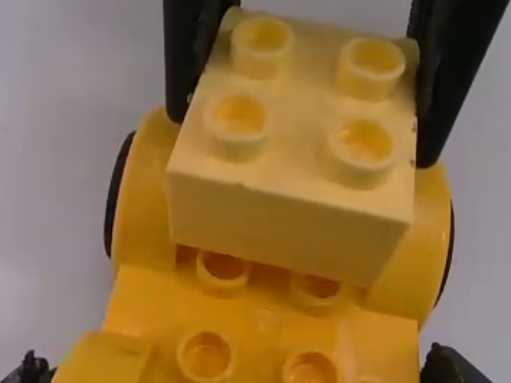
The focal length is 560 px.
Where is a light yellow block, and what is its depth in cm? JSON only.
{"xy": [298, 137], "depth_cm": 8.0}
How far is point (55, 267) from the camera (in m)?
0.117
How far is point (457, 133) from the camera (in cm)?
14.7
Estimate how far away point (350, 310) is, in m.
0.097
